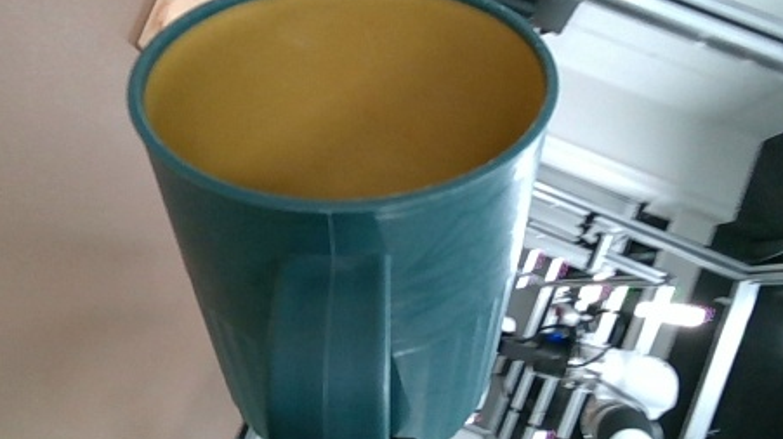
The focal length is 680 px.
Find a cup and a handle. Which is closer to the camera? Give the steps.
Cup: at (341, 127), depth ≈ 17.1 cm
Handle: at (328, 321), depth ≈ 10.1 cm
Comparison: 10.1 < 17.1
Closer to the camera: handle
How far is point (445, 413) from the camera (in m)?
0.150
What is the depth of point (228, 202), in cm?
10.4
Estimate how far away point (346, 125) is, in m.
0.171
